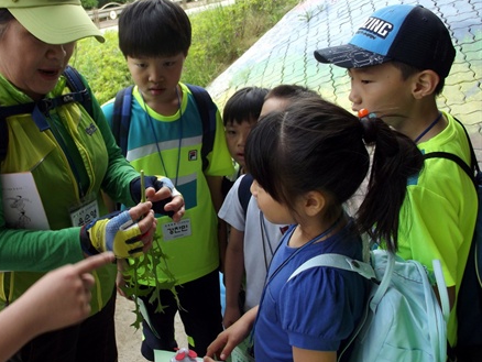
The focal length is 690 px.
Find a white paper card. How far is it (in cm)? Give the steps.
Location: (22, 203)
Edge pixels: (10, 174), (34, 229)
Apparent size = √((34 - 10)² + (229 - 174)²) = 60 px
Physical size ≈ 10.7 cm
Distance = focal length × physical size / apparent size = 690 × 10.7 / 60 = 123.0 cm
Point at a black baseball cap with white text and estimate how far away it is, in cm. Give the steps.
Location: (396, 41)
Edge pixels: (314, 52), (449, 36)
Apparent size = √((449 - 314)² + (52 - 36)²) = 136 px
Physical size ≈ 26.9 cm
Distance = focal length × physical size / apparent size = 690 × 26.9 / 136 = 136.5 cm
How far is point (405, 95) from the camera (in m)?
1.360
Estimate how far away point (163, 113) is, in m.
1.626
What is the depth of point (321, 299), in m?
1.068
